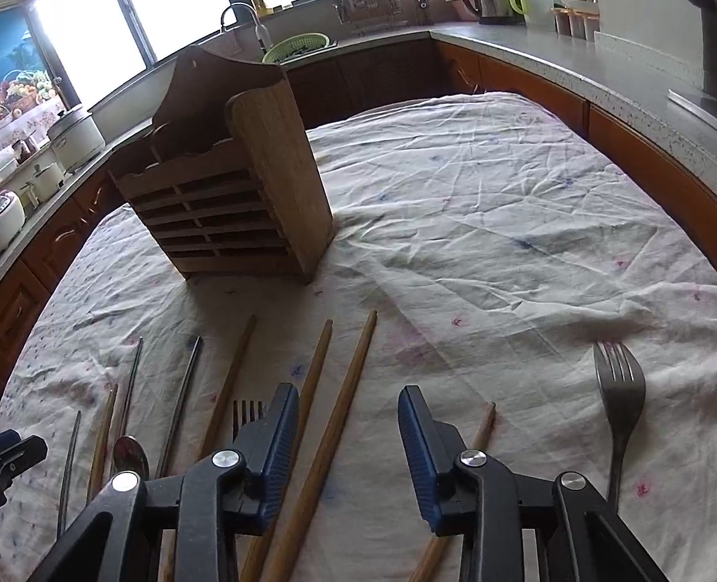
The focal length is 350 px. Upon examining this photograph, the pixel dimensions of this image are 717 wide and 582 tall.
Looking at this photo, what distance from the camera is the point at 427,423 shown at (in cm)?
9.4

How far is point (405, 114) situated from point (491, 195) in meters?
0.241

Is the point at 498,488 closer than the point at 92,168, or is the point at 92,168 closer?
the point at 498,488

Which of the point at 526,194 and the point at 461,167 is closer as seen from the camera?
the point at 526,194

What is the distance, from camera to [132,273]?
1.122 feet

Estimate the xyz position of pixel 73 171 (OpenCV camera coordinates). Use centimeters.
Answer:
(-141.1, -61.9, 121.7)

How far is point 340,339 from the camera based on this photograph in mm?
207

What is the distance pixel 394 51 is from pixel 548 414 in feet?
4.245

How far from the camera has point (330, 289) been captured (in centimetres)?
23.9

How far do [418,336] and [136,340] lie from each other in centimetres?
23.7

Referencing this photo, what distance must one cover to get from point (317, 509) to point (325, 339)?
0.328 feet

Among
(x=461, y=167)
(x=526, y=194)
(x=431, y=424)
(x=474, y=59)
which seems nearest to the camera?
(x=431, y=424)

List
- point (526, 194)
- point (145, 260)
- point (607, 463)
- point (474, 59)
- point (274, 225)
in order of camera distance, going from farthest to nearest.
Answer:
1. point (474, 59)
2. point (145, 260)
3. point (526, 194)
4. point (274, 225)
5. point (607, 463)

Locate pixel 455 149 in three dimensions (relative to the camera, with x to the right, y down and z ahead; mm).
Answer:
(105, -151, 338)

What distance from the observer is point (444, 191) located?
11.27 inches

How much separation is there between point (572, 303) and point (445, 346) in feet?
0.275

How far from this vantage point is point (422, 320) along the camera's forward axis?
20.0cm

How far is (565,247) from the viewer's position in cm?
20.8

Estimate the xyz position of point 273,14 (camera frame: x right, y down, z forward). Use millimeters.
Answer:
(-406, -1389, 1284)

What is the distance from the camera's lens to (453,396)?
163mm

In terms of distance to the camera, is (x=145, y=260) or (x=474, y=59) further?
(x=474, y=59)

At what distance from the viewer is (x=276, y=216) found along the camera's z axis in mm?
211

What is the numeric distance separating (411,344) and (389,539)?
106mm
